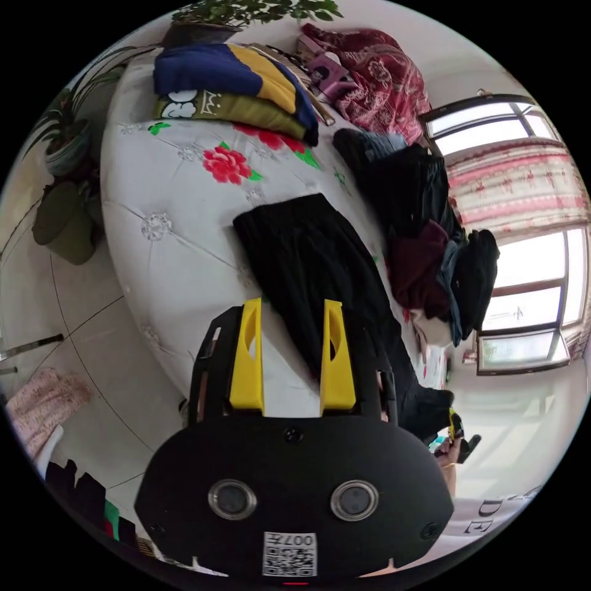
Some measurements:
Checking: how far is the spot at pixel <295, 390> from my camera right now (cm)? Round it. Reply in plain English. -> It's 28 cm away.
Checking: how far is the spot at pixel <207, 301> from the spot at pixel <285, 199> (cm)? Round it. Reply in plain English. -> Approximately 25 cm.
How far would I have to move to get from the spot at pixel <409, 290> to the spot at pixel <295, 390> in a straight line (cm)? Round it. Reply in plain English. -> That's roughly 58 cm.
